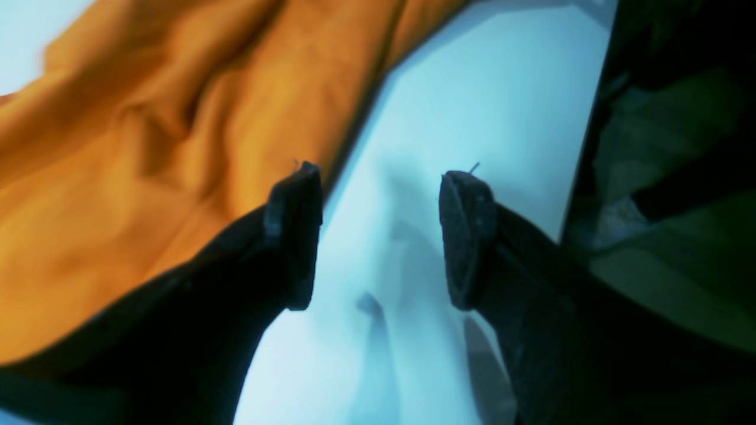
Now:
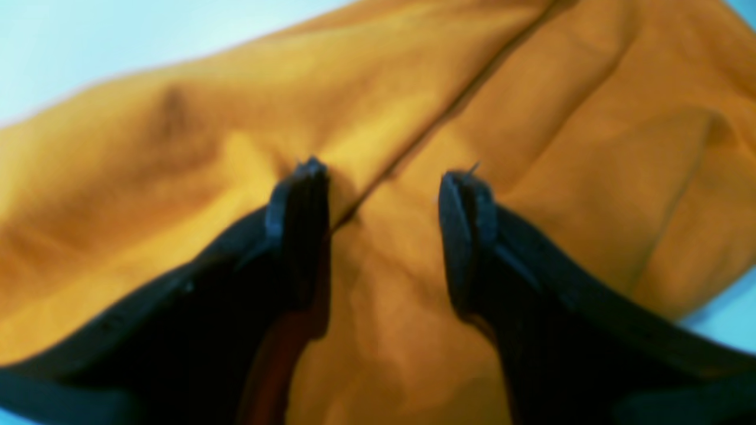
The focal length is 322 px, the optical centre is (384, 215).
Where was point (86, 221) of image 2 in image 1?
[168, 87]
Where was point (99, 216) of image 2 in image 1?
[175, 84]
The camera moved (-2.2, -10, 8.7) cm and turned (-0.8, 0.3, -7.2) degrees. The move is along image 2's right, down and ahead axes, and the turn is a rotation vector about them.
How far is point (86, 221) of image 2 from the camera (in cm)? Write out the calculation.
In image 1: (168, 87)
Lens distortion: small
With the camera's turn undone = (168, 87) rotated by (0.8, -0.3, 7.2) degrees = (182, 55)
Shift in y = 55 - 221 = -166 px
Pixels from centre = 55 - 215 = -160 px
Depth = (focal length * move down - pixels from centre * move ahead) / shift = (322 * (-10) - (-160) * 8.7) / (-166) = (-3220 - (-1392)) / (-166) = -1828 / (-166) = 11.0 cm
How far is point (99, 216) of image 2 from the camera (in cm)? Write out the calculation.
In image 1: (175, 84)
Lens distortion: small
With the camera's turn undone = (175, 84) rotated by (0.8, -0.3, 7.2) degrees = (190, 53)
Shift in y = 53 - 216 = -163 px
Pixels from centre = 53 - 215 = -162 px
Depth = (focal length * move down - pixels from centre * move ahead) / shift = (322 * (-10) - (-162) * 8.7) / (-163) = (-3220 - (-1409.4)) / (-163) = -1810.6 / (-163) = 11.1 cm
